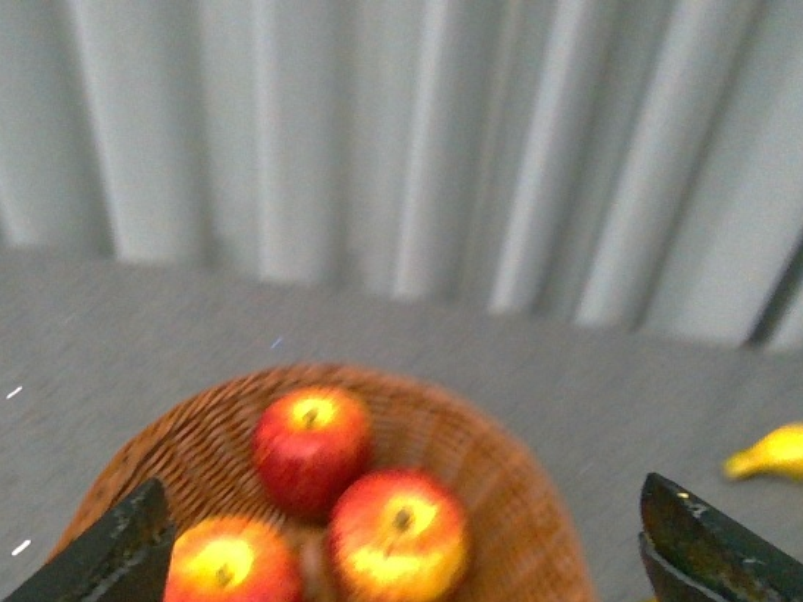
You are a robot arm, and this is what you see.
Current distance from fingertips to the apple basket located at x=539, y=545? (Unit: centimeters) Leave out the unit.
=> 21.5
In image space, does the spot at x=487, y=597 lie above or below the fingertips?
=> below
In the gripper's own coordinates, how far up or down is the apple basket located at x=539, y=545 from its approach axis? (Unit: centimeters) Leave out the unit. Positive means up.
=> -15.1
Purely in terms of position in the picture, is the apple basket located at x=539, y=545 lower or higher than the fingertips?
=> lower
